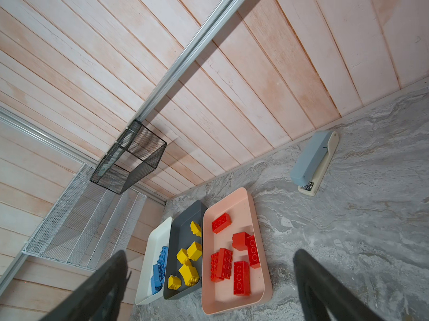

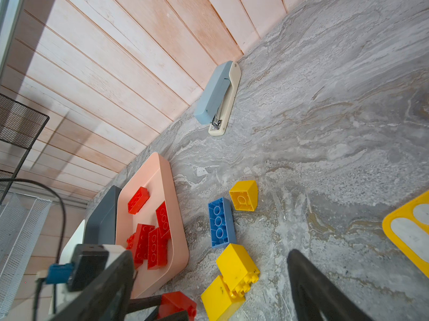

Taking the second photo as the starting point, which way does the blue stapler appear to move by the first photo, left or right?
Right.
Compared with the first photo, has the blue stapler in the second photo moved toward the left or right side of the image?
Left.
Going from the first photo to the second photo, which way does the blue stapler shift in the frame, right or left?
Left.
